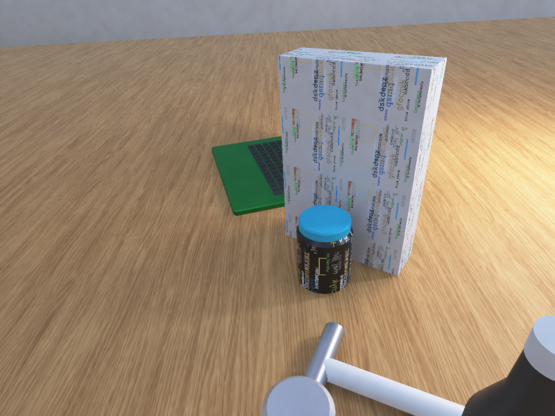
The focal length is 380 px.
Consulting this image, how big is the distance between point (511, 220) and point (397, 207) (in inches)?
11.80

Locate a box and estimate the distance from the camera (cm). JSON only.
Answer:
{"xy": [359, 143], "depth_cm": 49.2}

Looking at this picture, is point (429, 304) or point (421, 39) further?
point (421, 39)

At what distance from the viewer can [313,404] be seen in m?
0.270

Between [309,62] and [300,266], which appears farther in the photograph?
[300,266]

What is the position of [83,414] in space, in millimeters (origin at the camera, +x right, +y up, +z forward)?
(-210, -225, 409)

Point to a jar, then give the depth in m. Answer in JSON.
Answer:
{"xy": [324, 249], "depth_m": 0.489}

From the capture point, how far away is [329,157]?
529 millimetres

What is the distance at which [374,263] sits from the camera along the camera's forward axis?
576 millimetres

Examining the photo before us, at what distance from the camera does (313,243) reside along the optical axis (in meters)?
0.492

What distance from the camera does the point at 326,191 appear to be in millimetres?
562

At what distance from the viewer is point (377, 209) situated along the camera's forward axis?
52.6cm

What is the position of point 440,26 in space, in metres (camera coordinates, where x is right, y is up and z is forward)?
(1.077, 1.201, 2.496)

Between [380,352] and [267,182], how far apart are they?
1.445 ft

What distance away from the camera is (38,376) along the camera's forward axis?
17.79 inches

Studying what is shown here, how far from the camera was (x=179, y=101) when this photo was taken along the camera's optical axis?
1.368m

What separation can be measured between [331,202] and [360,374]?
0.248 metres

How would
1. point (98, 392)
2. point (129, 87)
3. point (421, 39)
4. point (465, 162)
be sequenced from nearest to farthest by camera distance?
1. point (98, 392)
2. point (465, 162)
3. point (129, 87)
4. point (421, 39)

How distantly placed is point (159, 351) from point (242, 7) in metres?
2.616
